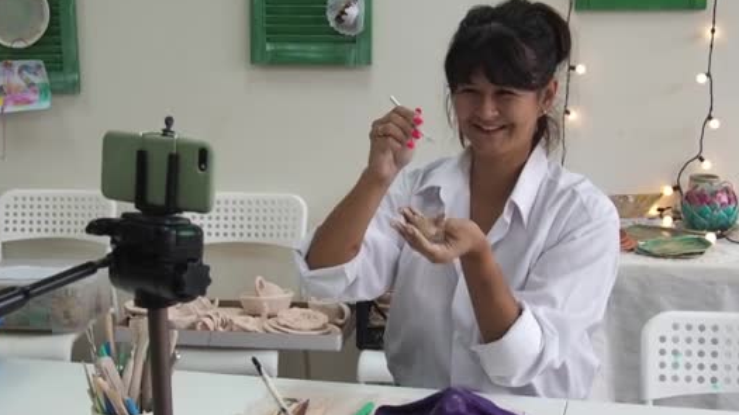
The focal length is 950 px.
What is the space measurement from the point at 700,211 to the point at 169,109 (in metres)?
1.63

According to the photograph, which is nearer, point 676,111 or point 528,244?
point 528,244

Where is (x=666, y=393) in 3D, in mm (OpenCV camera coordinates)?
(530, 331, 1697)

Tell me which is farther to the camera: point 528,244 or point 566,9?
point 566,9

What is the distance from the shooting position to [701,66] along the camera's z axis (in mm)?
2691

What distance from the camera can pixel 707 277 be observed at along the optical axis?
229 centimetres

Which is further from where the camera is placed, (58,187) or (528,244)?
(58,187)

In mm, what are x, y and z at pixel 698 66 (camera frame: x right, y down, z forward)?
(931, -398, 2693)

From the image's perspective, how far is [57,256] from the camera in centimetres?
319

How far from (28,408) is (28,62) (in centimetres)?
185

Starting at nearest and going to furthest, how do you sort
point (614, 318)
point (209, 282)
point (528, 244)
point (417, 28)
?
point (209, 282), point (528, 244), point (614, 318), point (417, 28)

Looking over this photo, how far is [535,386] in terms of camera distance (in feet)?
5.16

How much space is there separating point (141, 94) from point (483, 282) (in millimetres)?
1907

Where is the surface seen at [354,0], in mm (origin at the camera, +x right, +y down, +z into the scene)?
(-46, -613, 2821)

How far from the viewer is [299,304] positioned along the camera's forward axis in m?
2.70

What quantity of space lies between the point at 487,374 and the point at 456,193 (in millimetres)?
358

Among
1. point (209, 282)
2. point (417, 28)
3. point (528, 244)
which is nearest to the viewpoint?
point (209, 282)

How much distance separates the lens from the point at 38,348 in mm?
2432

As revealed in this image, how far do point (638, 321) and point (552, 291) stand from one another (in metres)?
0.93

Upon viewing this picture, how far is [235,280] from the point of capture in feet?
10.2

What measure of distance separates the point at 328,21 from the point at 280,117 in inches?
13.3

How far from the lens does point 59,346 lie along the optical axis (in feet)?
7.99

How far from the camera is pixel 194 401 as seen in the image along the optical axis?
149 cm
